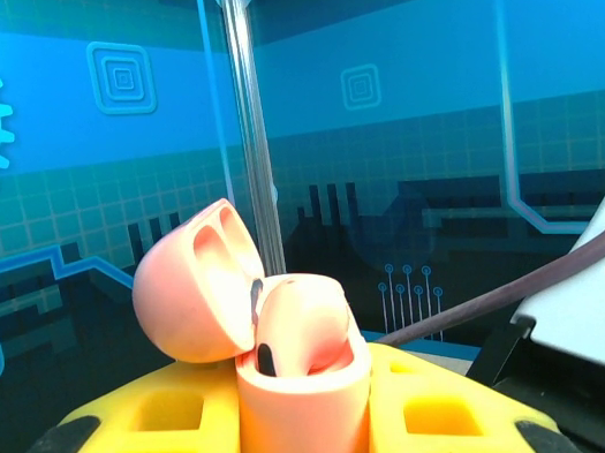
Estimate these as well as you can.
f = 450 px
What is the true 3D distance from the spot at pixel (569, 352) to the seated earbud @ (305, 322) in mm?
about 132 millimeters
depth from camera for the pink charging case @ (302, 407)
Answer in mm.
about 64 millimeters
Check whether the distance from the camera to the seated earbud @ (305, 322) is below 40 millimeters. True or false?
false
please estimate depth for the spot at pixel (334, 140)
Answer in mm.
about 868 millimeters
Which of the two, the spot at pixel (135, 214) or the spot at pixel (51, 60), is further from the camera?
the spot at pixel (135, 214)
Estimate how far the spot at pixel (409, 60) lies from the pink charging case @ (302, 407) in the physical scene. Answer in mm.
about 773 millimeters
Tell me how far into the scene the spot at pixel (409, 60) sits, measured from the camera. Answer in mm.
about 749 millimeters
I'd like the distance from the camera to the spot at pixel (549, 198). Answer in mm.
about 683 millimeters
